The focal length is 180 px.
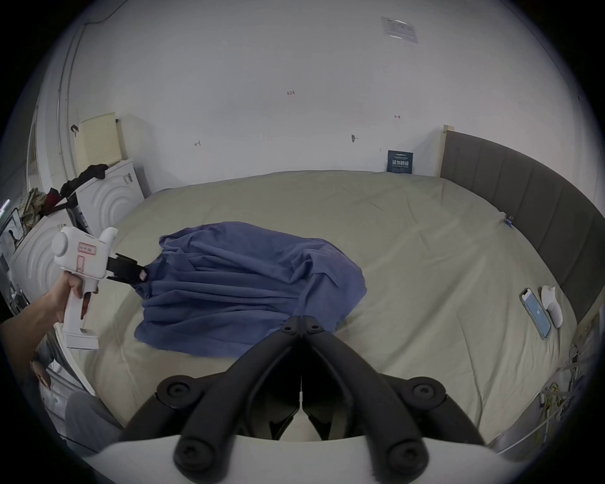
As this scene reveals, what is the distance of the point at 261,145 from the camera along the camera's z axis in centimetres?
94.7

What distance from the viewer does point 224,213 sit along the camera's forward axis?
1.862 feet

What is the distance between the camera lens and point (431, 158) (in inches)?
34.82

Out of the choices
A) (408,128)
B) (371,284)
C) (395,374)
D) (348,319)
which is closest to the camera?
(395,374)

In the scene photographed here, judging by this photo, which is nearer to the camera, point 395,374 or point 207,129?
point 395,374

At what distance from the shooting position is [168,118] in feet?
2.627

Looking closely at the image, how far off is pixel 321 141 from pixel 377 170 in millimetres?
380

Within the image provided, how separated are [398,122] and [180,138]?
1.396 m

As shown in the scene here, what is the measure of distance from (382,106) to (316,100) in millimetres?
376

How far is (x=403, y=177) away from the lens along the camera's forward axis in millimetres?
796

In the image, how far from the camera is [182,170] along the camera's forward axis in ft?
3.411

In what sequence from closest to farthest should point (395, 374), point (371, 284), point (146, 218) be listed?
point (395, 374) → point (371, 284) → point (146, 218)

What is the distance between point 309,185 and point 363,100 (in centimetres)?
63.0

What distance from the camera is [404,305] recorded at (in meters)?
0.256

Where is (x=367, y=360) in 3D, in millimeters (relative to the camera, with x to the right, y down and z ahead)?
(87, 160, 197)

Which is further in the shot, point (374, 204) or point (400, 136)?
point (400, 136)

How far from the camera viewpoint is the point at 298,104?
0.796 m

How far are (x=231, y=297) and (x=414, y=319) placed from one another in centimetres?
29.3

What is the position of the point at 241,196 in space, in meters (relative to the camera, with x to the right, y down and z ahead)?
(-0.249, -0.186, 0.683)

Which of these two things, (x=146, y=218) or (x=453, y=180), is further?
(x=453, y=180)

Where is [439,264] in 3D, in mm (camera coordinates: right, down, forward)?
(293, 47, 311)

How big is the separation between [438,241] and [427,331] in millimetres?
257

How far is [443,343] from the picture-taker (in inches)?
7.38
